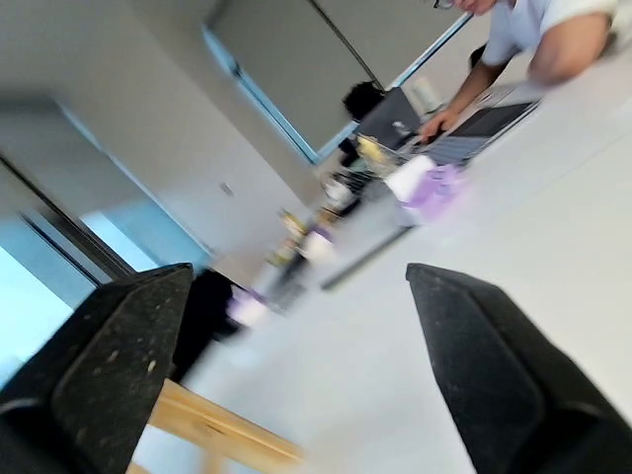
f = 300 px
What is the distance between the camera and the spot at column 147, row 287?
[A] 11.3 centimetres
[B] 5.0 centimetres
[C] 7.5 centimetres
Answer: C
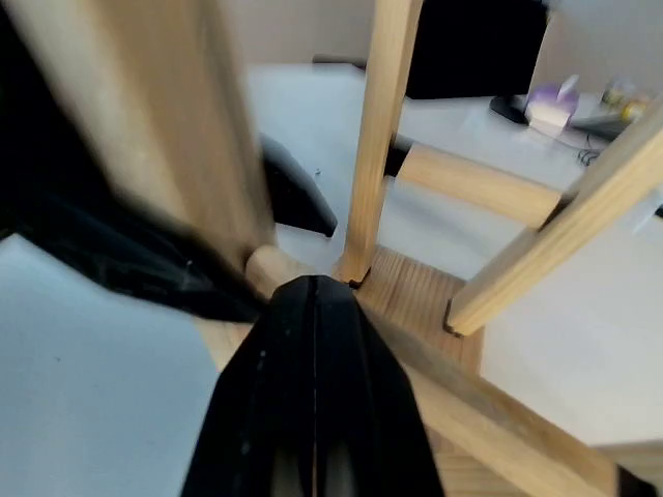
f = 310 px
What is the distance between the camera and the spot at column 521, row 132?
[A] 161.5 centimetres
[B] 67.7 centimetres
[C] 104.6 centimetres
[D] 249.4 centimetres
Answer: B
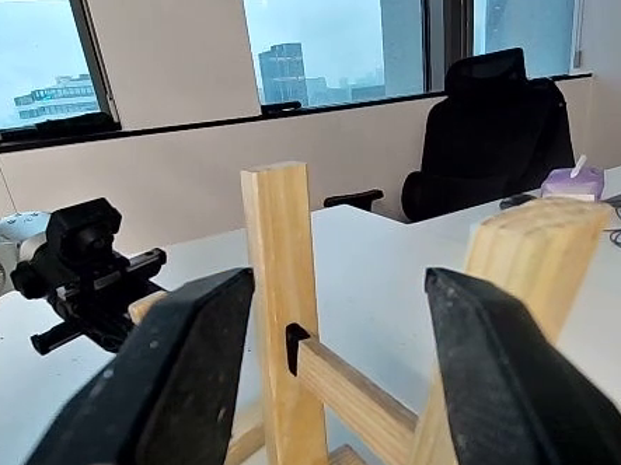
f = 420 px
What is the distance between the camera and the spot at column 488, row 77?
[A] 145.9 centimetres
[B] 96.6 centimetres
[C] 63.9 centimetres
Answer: A
